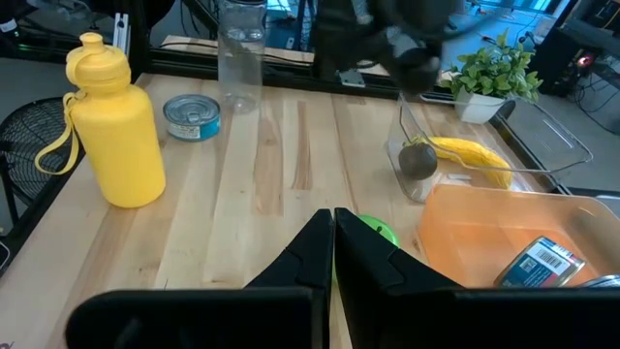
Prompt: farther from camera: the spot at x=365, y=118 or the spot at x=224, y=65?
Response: That's the spot at x=365, y=118.

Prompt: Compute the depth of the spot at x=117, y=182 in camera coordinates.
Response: Roughly 0.347m.

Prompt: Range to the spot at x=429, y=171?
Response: The depth is 0.450m.

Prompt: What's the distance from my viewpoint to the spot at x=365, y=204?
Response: Roughly 0.447m from the viewpoint.

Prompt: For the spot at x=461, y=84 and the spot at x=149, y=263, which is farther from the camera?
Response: Farther: the spot at x=461, y=84

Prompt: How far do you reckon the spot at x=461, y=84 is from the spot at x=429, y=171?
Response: My estimate is 0.259m.

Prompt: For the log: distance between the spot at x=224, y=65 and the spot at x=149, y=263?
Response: About 0.324m, straight-line.

